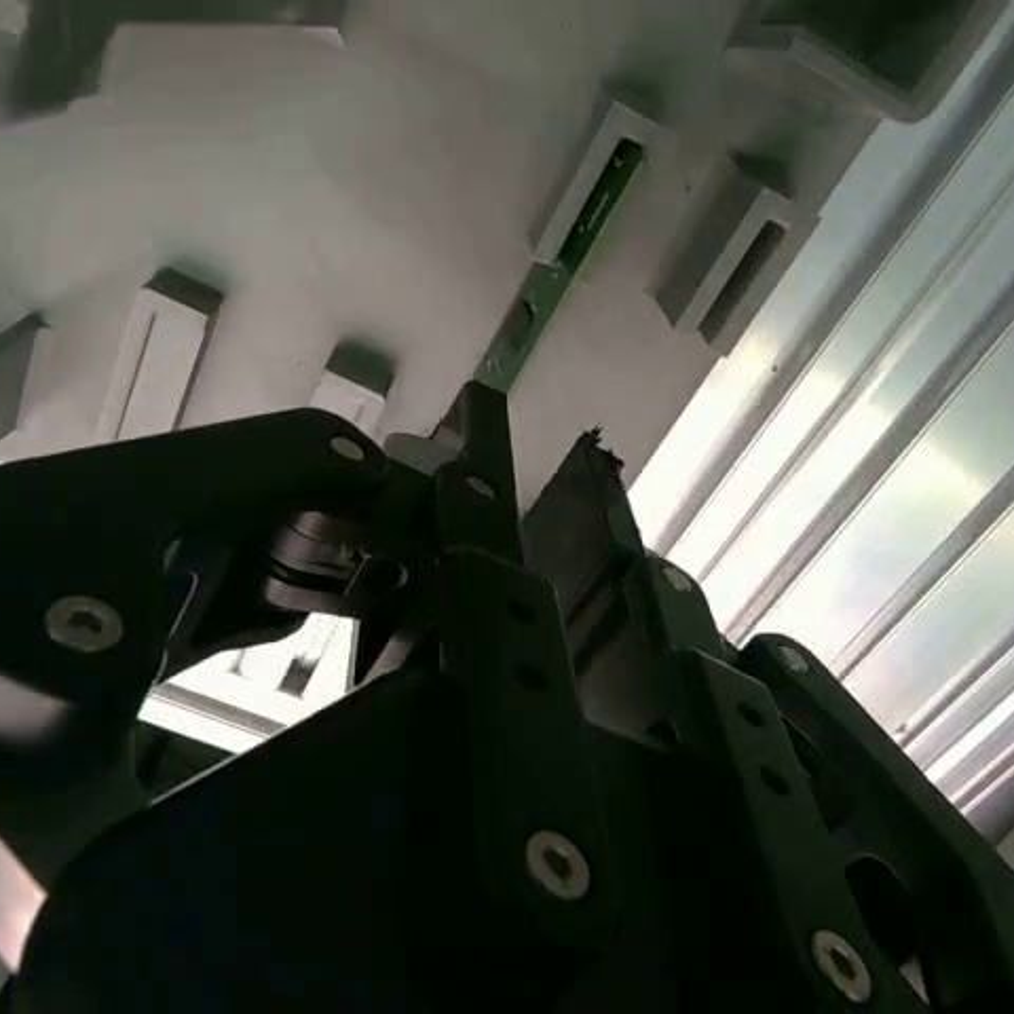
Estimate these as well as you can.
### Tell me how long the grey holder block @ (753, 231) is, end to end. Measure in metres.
0.03 metres, roughly.

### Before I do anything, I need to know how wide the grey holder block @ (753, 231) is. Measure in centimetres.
I'd put it at 2 centimetres.

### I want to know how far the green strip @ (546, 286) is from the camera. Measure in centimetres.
20 centimetres, roughly.

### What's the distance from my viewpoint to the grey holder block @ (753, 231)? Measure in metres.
0.18 metres, roughly.

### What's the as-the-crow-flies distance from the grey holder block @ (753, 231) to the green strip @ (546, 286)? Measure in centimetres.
It's about 5 centimetres.

